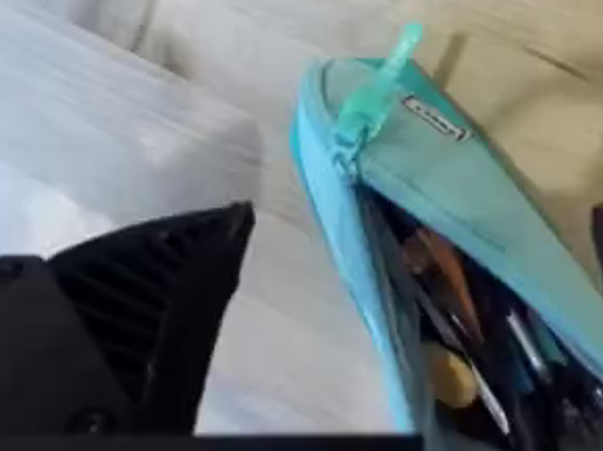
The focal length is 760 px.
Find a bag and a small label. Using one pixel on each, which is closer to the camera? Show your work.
Bag: at (402, 173), depth: about 30.0 cm
Small label: at (421, 111), depth: about 35.0 cm
Compare the depths: 30.0 < 35.0
Closer to the camera: bag
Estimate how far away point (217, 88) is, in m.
0.412
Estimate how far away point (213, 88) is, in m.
0.412
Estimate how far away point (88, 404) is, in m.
0.133
